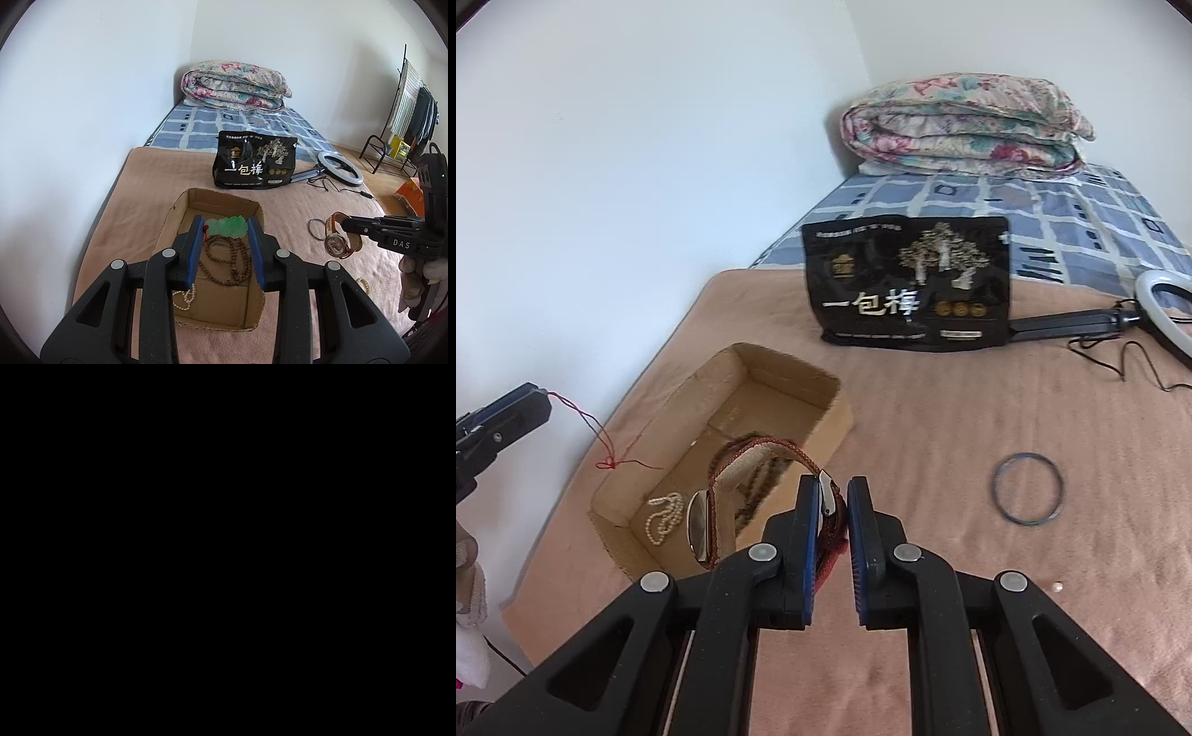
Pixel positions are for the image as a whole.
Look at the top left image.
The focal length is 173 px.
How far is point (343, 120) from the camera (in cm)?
162.2
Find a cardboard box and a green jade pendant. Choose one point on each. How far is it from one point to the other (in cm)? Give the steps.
Cardboard box: at (221, 196), depth ≈ 36.8 cm
Green jade pendant: at (227, 226), depth ≈ 11.8 cm
Offset in the image plane ≈ 1.1 cm
Depth offset = 36.8 - 11.8 = 25.0 cm
Total distance = √(offset in the image plane² + depth offset²) = √(1.1² + 25.0²) = 25.0 cm
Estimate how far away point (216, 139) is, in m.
0.712
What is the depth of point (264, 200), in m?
0.456
